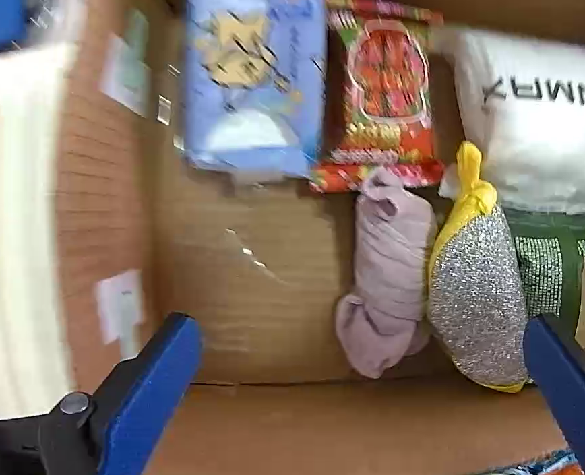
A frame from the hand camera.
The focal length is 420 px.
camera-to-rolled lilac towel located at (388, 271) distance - 20.3 cm
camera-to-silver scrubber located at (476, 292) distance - 18.7 cm
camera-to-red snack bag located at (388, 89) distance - 20.9 cm
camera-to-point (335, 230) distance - 24.5 cm
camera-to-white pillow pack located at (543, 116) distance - 18.3 cm
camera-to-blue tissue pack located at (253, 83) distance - 19.8 cm
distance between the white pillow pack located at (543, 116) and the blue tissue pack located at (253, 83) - 15.4 cm
